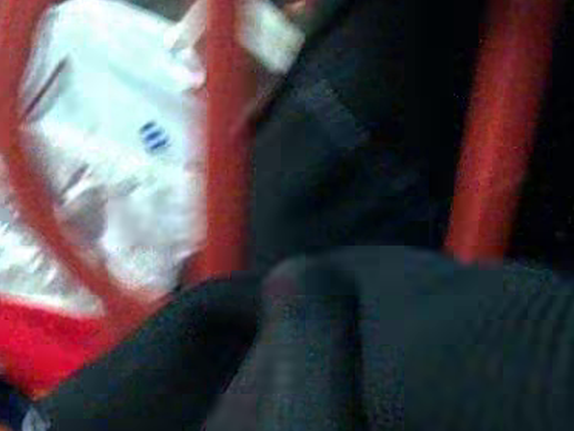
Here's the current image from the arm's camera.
Q: how far away is point (111, 150) from the camera in this shot
1) 66.8 centimetres
2) 682.0 centimetres
3) 144.9 centimetres
4) 314.4 centimetres
A: 1
Q: Relative to the camera, is point (11, 308) nearer than point (168, 206)?
1) No
2) Yes
A: 2
Q: What's nearer the camera in this picture, point (141, 183) or point (161, 59)?
1) point (161, 59)
2) point (141, 183)
A: 2
Q: Is point (138, 186) less than 40 centimetres out from the lens?
1) No
2) Yes
A: 1
